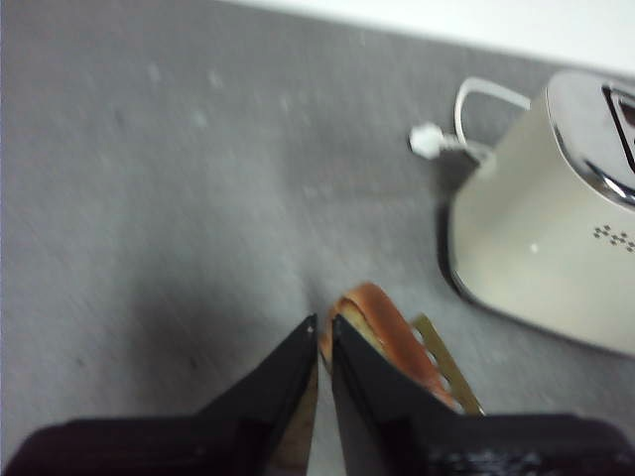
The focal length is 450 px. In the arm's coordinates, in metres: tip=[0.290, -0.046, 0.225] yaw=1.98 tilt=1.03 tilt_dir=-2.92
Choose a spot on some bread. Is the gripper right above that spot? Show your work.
Bread: pixel (364, 306)
Where the gripper would land: (229, 467)
Gap right in the image ≈ 0.047 m
Gap up in the image ≈ 0.055 m
Image right, in the arm's axes = (cos(yaw), sin(yaw)) = (cos(1.98), sin(1.98)) = (-0.398, 0.917)
Image up, in the arm's axes = (-sin(yaw), cos(yaw)) = (-0.917, -0.398)
Move = gap right × image right + gap up × image up = 0.047 × (-0.398, 0.917) + 0.055 × (-0.917, -0.398) = (-0.069, 0.021) m
Target = tip + move = (0.290, -0.046) + (-0.069, 0.021) = (0.221, -0.025) m
Distance to move = √((-0.069)² + 0.021²) = 0.072 m
Lined up (within 0.02 m)? 0.072 ≥ 0.02, so no
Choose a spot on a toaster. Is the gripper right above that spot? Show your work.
Toaster: pixel (541, 220)
Where the gripper would land: (229, 467)
Gap right in the image ≈ 0.189 m
Gap up in the image ≈ 0.149 m
Image right, in the arm's axes = (cos(yaw), sin(yaw)) = (cos(1.98), sin(1.98)) = (-0.398, 0.917)
Image up, in the arm's axes = (-sin(yaw), cos(yaw)) = (-0.917, -0.398)
Move = gap right × image right + gap up × image up = 0.189 × (-0.398, 0.917) + 0.149 × (-0.917, -0.398) = (-0.212, 0.114) m
Target = tip + move = (0.290, -0.046) + (-0.212, 0.114) = (0.078, 0.068) m
Distance to move = √((-0.212)² + 0.114²) = 0.241 m
Lined up (within 0.02 m)? 0.241 ≥ 0.02, so no
